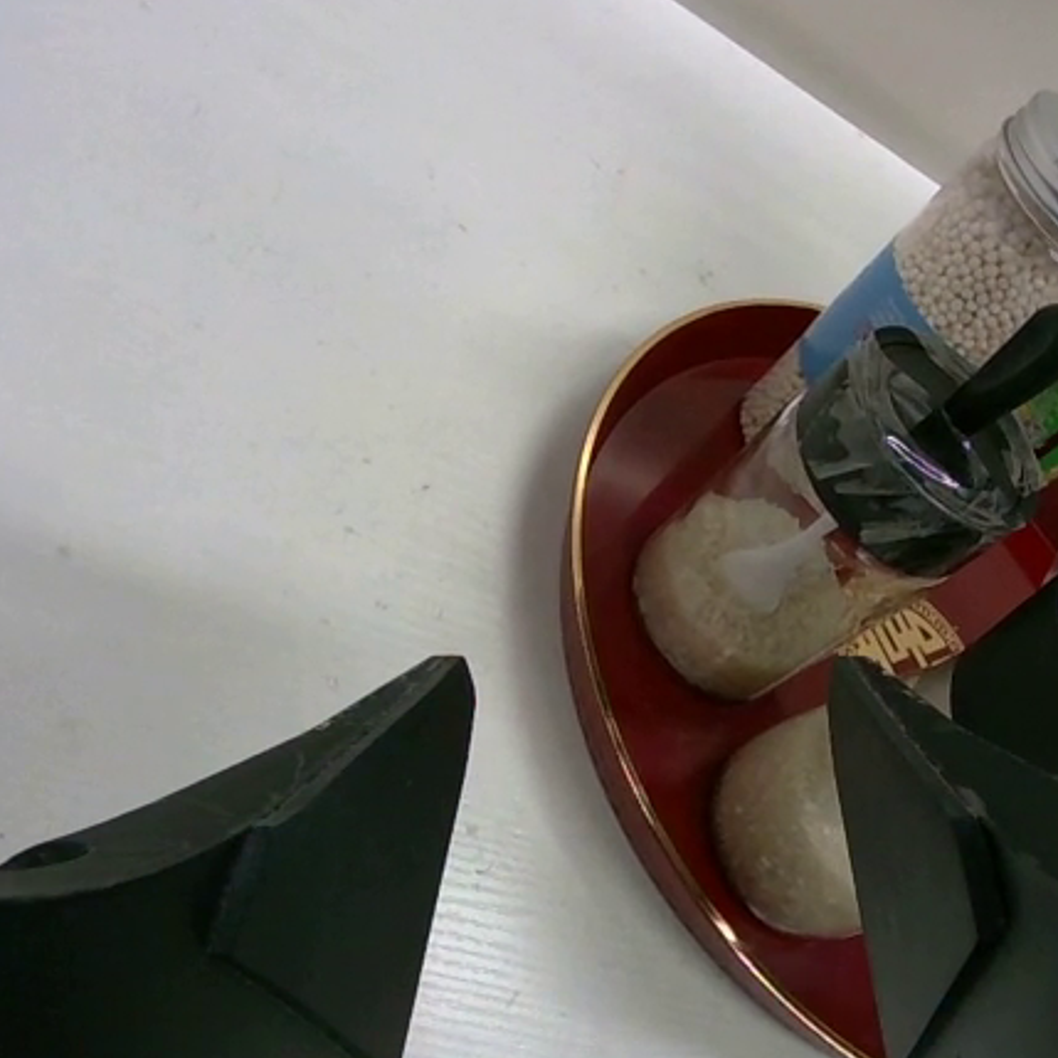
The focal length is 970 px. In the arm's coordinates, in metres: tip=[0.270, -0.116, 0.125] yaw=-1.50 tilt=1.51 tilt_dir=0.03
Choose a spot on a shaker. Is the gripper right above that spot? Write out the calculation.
Shaker: pixel (896, 469)
Where the gripper would land: (393, 872)
Gap right in the picture ≈ 0.065 m
Gap up in the picture ≈ 0.073 m
Picture right, in the arm's axes = (cos(yaw), sin(yaw)) = (cos(-1.50), sin(-1.50)) = (0.071, -0.997)
Picture up, in the arm's axes = (-sin(yaw), cos(yaw)) = (0.997, 0.071)
Move = gap right × picture right + gap up × picture up = 0.065 × (0.071, -0.997) + 0.073 × (0.997, 0.071) = (0.077, -0.060) m
Target = tip + move = (0.270, -0.116) + (0.077, -0.060) = (0.347, -0.176) m
Length of the move = √(0.077² + (-0.060)²) = 0.098 m
Lined up (within 0.02 m)? 0.098 ≥ 0.02, so no
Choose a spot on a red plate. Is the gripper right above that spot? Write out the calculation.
Red plate: pixel (664, 427)
Where the gripper would land: (393, 872)
Gap right in the picture ≈ 0.067 m
Gap up in the picture ≈ 0.169 m
Picture right, in the arm's axes = (cos(yaw), sin(yaw)) = (cos(-1.50), sin(-1.50)) = (0.071, -0.997)
Picture up, in the arm's axes = (-sin(yaw), cos(yaw)) = (0.997, 0.071)
Move = gap right × picture right + gap up × picture up = 0.067 × (0.071, -0.997) + 0.169 × (0.997, 0.071) = (0.173, -0.055) m
Target = tip + move = (0.270, -0.116) + (0.173, -0.055) = (0.443, -0.171) m
Length of the move = √(0.173² + (-0.055)²) = 0.182 m
Lined up (within 0.02 m)? 0.182 ≥ 0.02, so no
